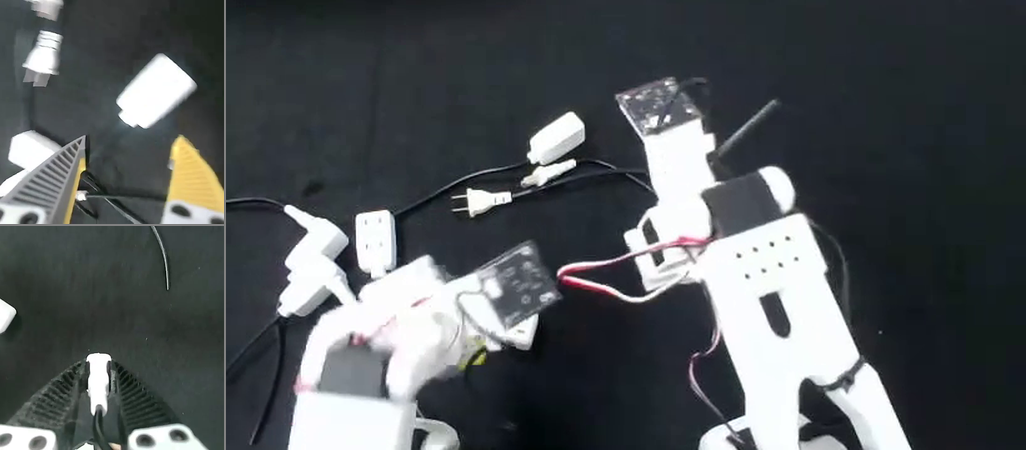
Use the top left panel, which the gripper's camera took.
The rounded white adaptor at x=156, y=91: how long, in centimeters? Roughly is fine. Return JSON. -> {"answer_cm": 6}
What's the minimum gripper opening that fits around the rounded white adaptor at x=156, y=91, in centimeters? Roughly is fine. Return JSON. -> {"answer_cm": 4}
Work out which of the white block at x=30, y=149 and the rounded white adaptor at x=156, y=91 is closer to the camera. Return JSON. -> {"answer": "rounded white adaptor"}
